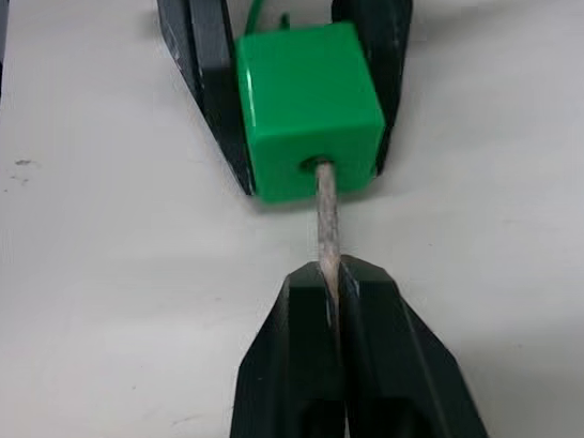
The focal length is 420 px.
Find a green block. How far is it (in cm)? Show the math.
Pixel: (307, 91)
Opposite edges: (245, 121), (377, 101)
Size in pixels = √((377 − 245)² + (121 − 101)²) = 134 px
True size ≈ 3.0 cm
Depth = focal length × true size ÷ size in pixels = 420 × 3.0 ÷ 134 = 9.4 cm
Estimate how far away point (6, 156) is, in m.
0.130
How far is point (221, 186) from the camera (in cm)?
12.2
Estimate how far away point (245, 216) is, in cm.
11.9
